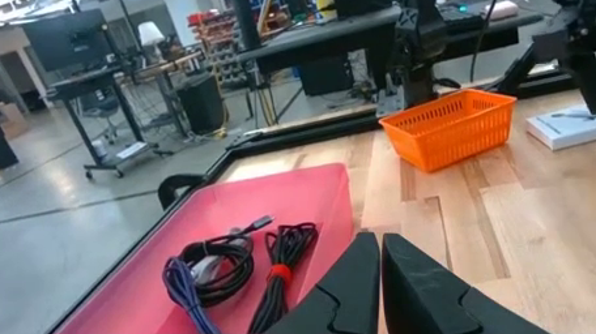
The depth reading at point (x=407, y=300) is 7.5 centimetres.
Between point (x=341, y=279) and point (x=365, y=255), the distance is 1.4 centimetres.
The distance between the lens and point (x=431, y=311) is 6.4 centimetres.
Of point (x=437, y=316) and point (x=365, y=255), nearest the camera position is point (x=437, y=316).
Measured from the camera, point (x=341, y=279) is 7.6 centimetres away.
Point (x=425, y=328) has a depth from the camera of 6.5 centimetres.
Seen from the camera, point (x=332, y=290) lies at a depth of 7.2 centimetres.
